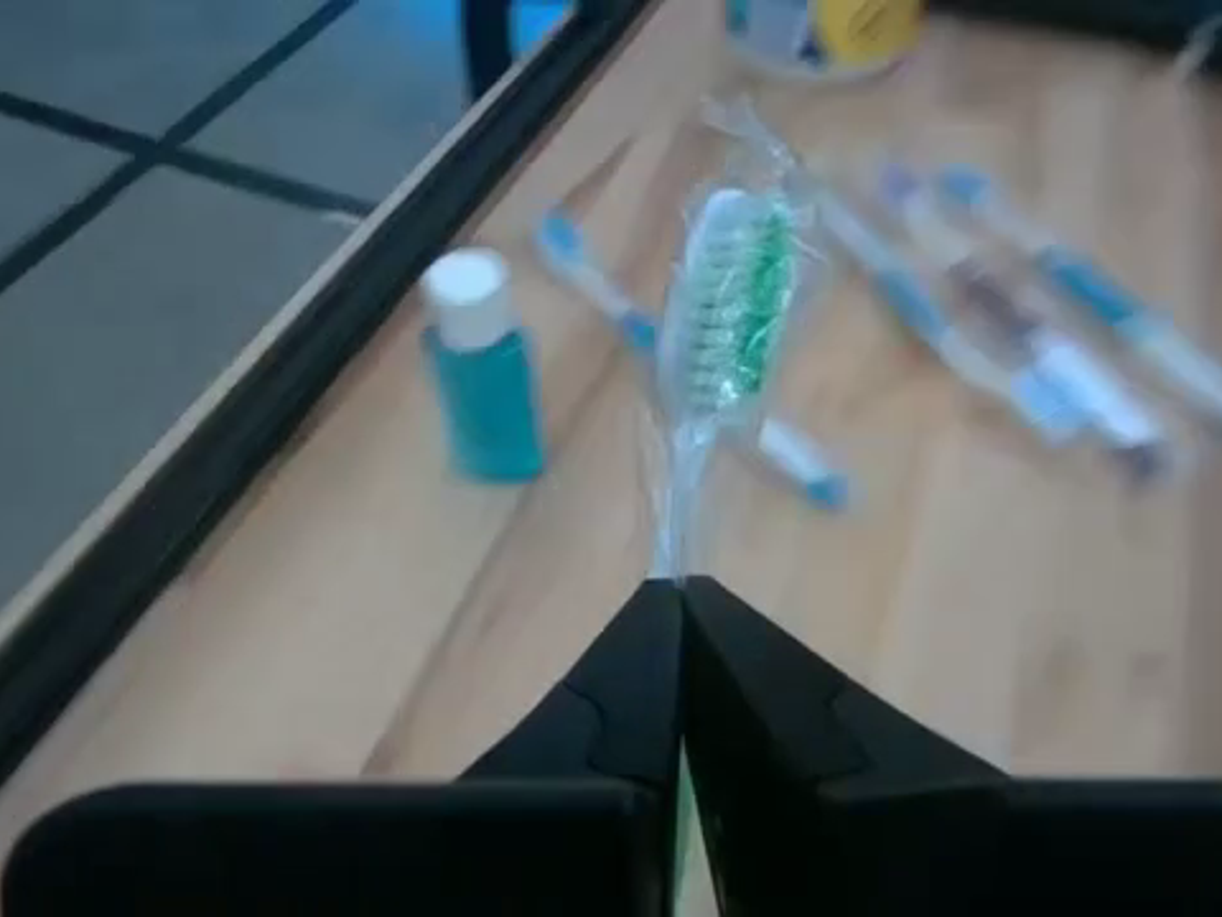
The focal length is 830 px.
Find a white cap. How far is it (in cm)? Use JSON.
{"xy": [469, 299], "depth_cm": 23.5}
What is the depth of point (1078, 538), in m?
0.286
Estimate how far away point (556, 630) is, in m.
0.268
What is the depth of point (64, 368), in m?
1.476
